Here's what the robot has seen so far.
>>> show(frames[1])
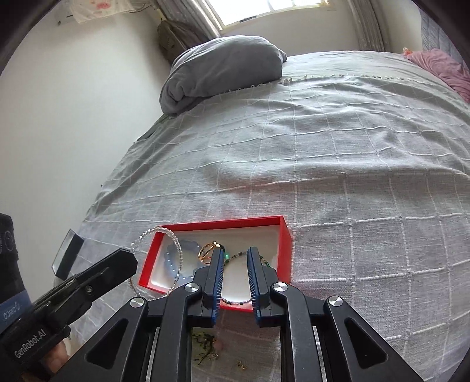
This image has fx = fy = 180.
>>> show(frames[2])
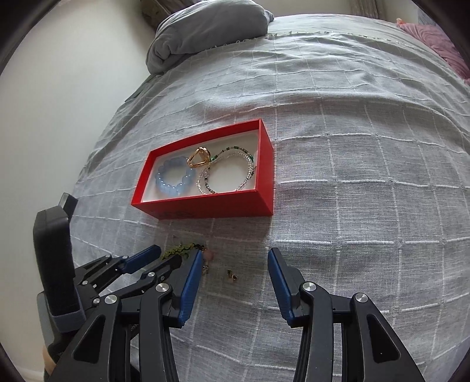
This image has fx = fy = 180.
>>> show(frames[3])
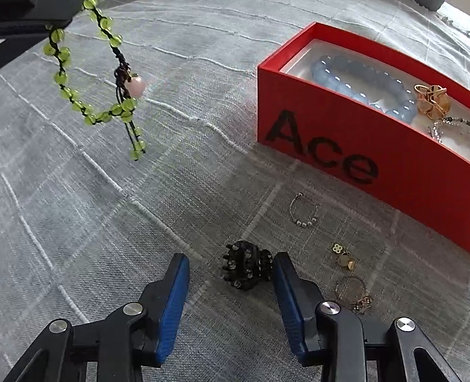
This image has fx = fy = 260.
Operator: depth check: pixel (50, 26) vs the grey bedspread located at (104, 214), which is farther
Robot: Probably the grey bedspread located at (104, 214).
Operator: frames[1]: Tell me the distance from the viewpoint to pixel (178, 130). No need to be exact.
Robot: Estimated at 598 mm.
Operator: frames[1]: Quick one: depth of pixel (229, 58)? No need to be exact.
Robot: The camera is 542 mm from pixel (229, 58).
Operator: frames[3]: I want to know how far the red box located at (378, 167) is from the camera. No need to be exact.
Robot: Maybe 125 mm.
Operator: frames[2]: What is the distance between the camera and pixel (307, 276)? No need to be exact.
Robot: 156 mm or so.
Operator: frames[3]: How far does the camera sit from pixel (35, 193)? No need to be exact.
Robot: It's about 156 mm away.
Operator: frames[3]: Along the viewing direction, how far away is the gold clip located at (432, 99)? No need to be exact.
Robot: 121 mm, roughly.
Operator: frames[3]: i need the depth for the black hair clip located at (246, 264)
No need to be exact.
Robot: Its depth is about 118 mm.
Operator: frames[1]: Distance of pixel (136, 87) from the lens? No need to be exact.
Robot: 1311 mm.
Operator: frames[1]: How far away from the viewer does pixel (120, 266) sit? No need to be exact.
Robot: 94 mm.
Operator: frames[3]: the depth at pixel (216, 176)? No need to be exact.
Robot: 154 mm from the camera.
